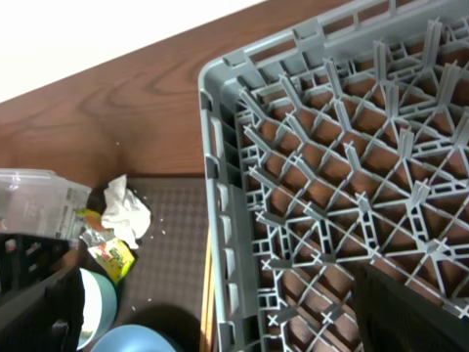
forward TCP travel left to the grey rack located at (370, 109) (centimeters)	33
sideways offset of the grey rack from fingertips (centimeters; count right as positive)	19
